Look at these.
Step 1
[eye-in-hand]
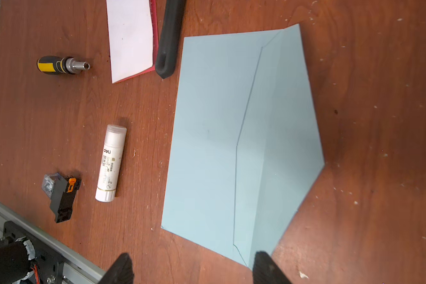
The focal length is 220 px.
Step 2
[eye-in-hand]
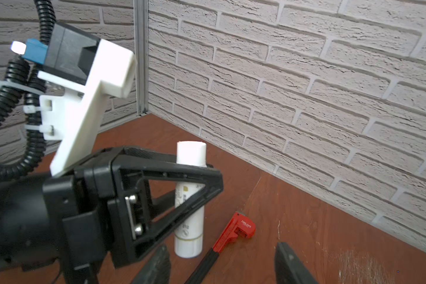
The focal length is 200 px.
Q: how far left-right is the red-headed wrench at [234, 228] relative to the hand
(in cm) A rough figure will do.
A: Something like 3 cm right.
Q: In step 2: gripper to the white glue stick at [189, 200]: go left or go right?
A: Left, no doubt.
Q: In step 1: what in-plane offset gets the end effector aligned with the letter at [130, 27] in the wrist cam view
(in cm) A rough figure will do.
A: Adjust 8 cm left and 9 cm up.
